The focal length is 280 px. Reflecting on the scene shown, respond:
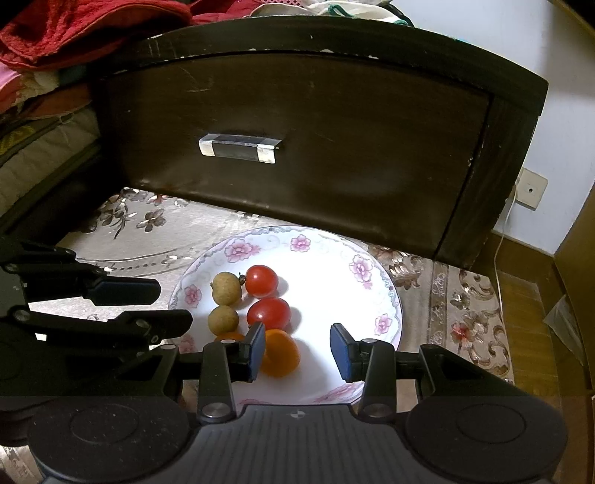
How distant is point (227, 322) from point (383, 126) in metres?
0.206

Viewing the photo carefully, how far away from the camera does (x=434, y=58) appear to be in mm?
149

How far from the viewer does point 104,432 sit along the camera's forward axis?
0.130ft

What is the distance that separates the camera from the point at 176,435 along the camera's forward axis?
1.76 inches

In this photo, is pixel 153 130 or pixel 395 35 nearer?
pixel 395 35

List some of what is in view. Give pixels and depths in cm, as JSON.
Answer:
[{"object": "white plate", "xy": [362, 268], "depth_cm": 24.0}, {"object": "shiny handle", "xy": [240, 149], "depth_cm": 25.4}, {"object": "wall socket", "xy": [531, 190], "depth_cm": 48.1}]

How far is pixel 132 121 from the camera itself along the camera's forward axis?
11.32 inches

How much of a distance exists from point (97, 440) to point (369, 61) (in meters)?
0.260

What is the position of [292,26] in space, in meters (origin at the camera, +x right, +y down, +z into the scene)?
(-0.006, -0.195, 0.166)

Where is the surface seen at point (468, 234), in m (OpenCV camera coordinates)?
(0.172, -0.029, 0.243)

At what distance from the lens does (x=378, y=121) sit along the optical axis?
0.208 m

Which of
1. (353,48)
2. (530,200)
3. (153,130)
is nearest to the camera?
(353,48)

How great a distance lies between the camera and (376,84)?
7.29 inches

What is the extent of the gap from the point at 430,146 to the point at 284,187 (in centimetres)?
15.6

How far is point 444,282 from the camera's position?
10.14 inches

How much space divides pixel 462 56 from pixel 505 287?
0.693 meters

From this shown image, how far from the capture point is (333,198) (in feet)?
0.912

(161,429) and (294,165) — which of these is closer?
(161,429)
